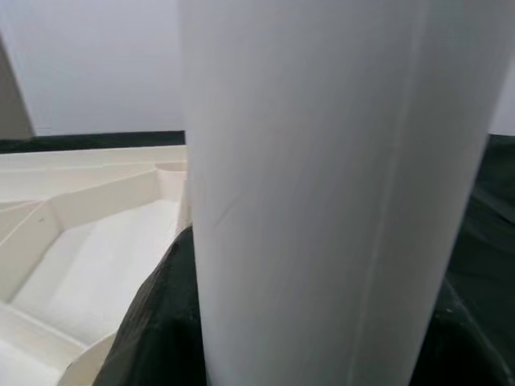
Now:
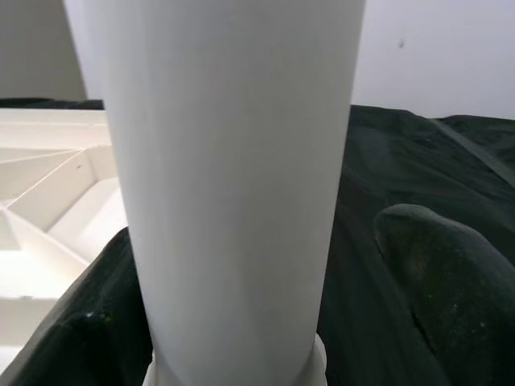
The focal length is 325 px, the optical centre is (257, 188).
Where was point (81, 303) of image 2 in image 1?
on the gripper
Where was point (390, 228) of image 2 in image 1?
out of view
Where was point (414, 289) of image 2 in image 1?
on the gripper
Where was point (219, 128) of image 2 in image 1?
out of view
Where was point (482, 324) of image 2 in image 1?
out of view
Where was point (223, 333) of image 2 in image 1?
out of view
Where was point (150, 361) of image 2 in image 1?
out of view
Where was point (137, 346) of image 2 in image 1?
on the gripper
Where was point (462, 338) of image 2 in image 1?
out of view
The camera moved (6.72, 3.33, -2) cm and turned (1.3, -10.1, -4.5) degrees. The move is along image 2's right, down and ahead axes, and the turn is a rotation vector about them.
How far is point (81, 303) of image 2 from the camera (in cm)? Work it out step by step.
In image 1: it moves with the camera, so can't triangulate
Depth by eye ≈ 5.8 cm
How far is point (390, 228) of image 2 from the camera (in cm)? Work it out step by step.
In image 1: out of view, so can't triangulate
Depth by eye ≈ 8.9 cm
